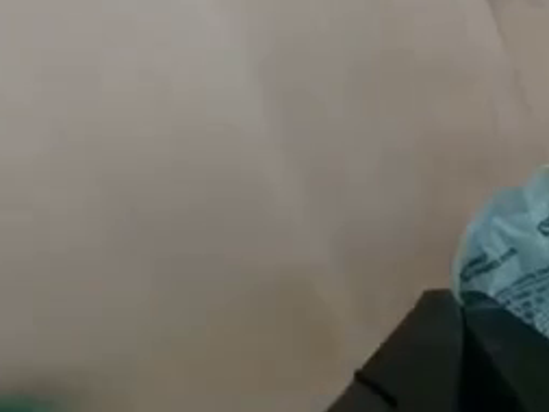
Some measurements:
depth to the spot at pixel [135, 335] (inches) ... 5.0
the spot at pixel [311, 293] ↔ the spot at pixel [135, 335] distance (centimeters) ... 3.2
